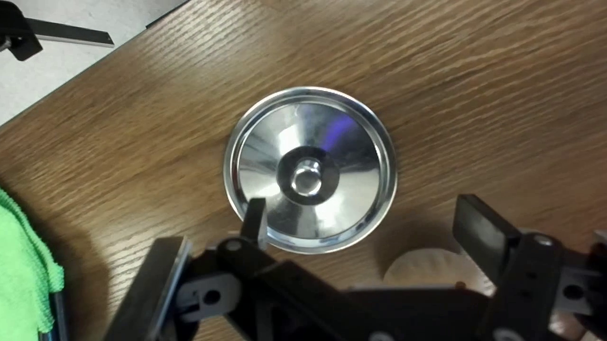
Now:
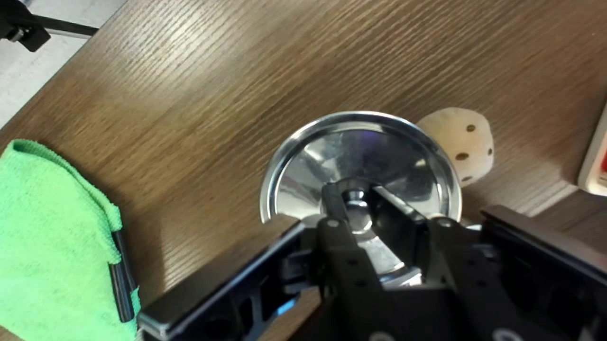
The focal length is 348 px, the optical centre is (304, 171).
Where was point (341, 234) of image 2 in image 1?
on the gripper
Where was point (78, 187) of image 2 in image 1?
[23, 238]
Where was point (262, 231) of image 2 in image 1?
on the gripper
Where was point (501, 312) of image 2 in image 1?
on the gripper
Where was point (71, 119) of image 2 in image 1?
[31, 162]
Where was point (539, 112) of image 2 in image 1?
hidden
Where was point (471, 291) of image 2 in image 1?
on the gripper
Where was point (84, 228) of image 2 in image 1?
[21, 282]
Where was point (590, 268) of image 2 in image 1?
on the gripper
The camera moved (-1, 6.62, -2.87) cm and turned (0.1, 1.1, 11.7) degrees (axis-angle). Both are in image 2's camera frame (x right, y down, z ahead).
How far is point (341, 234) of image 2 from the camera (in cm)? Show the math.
Same point in image 1: it moves with the camera, so can't triangulate
Depth by eye ≈ 11.5 cm
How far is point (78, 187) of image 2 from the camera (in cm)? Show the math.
Same point in image 1: (23, 238)
Lens distortion: small
Without the rotation = (23, 238) rotated by (-0.1, -1.1, -11.7) degrees = (32, 297)
Parallax in y = 297 - 187 = 110 px
Pixels from centre = 297 - 171 = 126 px
Depth = (focal length · move down - pixels from centre · move ahead) / parallax = (348 · 6.62 - 126 · (-2.87)) / 110 = (2303.76 - (-361.62)) / 110 = 2665.38 / 110 = 24.2 cm
